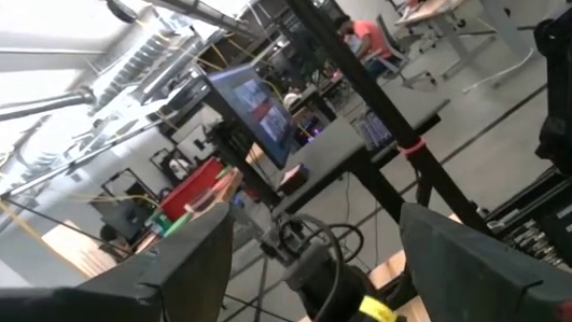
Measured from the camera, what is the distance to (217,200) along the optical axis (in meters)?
2.541

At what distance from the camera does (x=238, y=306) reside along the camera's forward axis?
339.2 centimetres

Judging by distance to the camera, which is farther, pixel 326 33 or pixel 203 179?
pixel 203 179

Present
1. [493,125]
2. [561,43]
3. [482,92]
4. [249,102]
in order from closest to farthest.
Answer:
[561,43]
[249,102]
[493,125]
[482,92]

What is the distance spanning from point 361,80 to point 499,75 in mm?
3367

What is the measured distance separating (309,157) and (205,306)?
157.5 cm

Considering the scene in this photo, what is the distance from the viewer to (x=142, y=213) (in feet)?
15.392

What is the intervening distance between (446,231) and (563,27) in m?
0.705

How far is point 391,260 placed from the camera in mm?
1009

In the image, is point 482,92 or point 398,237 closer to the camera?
point 398,237

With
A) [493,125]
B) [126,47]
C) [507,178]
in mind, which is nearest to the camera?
[507,178]

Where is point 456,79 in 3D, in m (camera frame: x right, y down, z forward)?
(2.001, -0.963, 4.046)

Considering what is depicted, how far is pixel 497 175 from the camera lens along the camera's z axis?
2.261 m

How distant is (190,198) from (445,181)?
2.413 meters

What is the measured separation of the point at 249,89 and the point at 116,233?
12.119ft

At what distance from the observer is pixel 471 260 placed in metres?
0.073

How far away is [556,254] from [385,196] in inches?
26.48

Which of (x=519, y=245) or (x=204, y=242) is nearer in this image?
(x=204, y=242)

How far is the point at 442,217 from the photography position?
0.092 metres

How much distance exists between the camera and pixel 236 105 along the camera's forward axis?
1266mm

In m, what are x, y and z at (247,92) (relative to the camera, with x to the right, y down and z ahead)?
(-0.164, -0.292, 1.484)

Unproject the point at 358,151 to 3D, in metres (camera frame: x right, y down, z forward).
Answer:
(0.279, -0.038, 1.345)

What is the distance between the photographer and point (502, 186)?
213.2 cm
